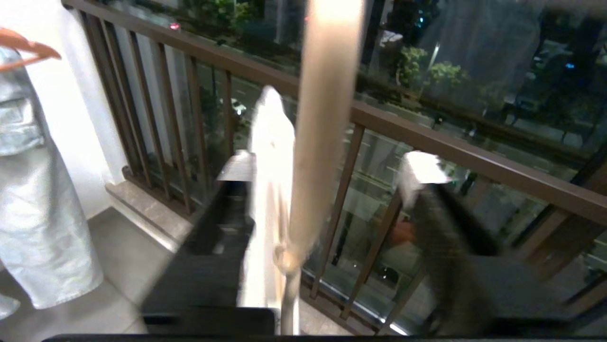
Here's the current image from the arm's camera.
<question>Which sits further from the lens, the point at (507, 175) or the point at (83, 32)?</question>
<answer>the point at (83, 32)</answer>
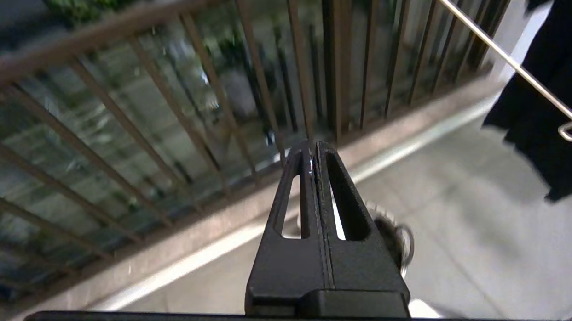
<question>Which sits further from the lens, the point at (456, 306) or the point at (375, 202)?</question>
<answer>the point at (375, 202)</answer>
